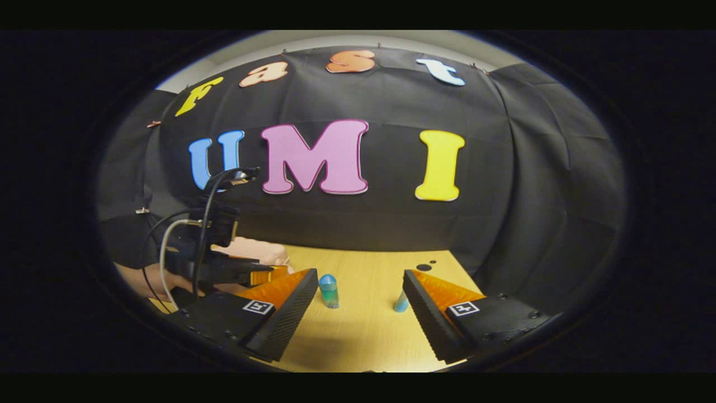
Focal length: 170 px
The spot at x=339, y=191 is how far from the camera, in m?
0.539 m

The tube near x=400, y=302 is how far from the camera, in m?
0.329 m

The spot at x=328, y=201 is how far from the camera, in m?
0.559 m

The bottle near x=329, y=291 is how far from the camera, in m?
0.308 m

